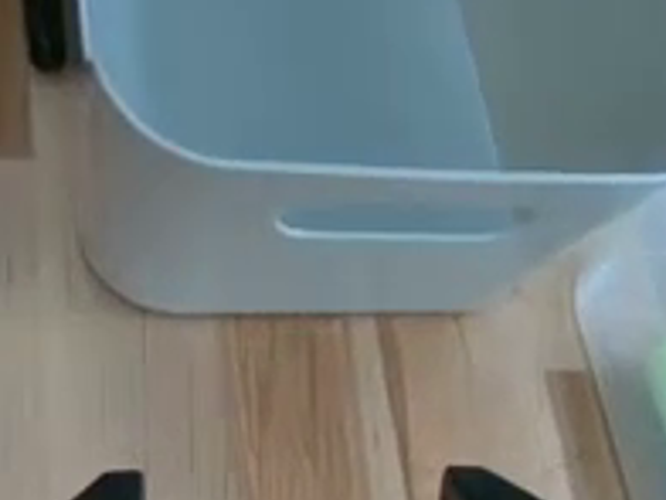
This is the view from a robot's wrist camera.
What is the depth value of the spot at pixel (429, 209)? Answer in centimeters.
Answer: The range from the camera to the spot at pixel (429, 209) is 23.4 cm.
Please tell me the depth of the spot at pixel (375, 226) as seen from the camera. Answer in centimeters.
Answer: The spot at pixel (375, 226) has a depth from the camera of 24.2 cm.
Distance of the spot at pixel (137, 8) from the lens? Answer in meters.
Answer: The distance from the camera to the spot at pixel (137, 8) is 0.316 m.
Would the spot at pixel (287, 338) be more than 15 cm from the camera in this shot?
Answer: yes
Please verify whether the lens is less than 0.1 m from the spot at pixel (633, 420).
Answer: no
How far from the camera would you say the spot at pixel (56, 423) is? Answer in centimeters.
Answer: In this image, the depth of the spot at pixel (56, 423) is roughly 25.2 cm.
